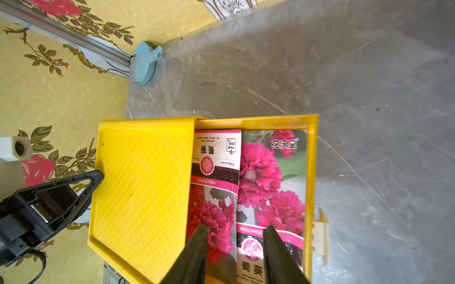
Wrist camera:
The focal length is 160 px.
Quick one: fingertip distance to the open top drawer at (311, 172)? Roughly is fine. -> 0.10 meters
